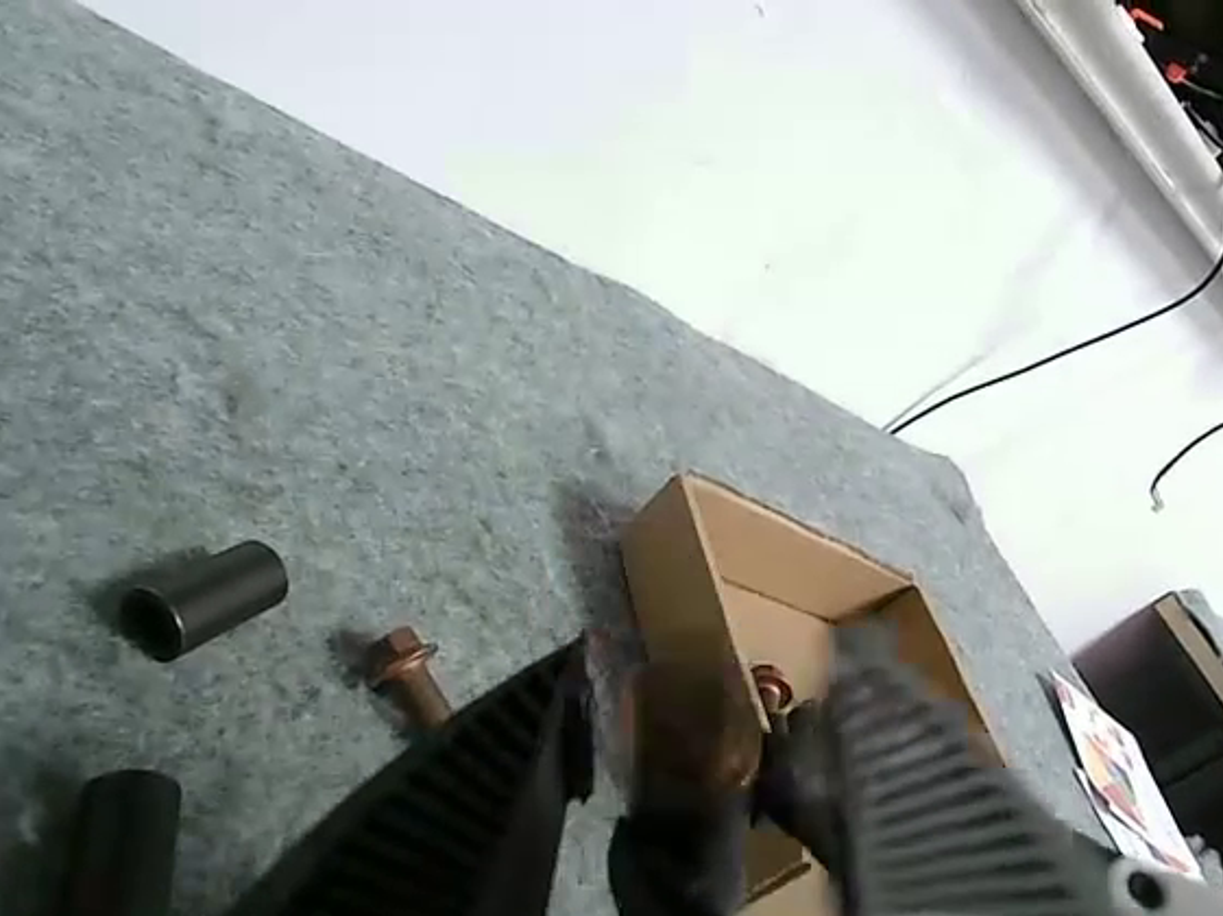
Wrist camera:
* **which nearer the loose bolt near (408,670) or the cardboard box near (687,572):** The loose bolt.
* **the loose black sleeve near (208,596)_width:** 1.8 centimeters.
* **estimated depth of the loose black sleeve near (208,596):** 22.1 centimeters.
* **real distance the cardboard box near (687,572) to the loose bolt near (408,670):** 11.5 centimeters.
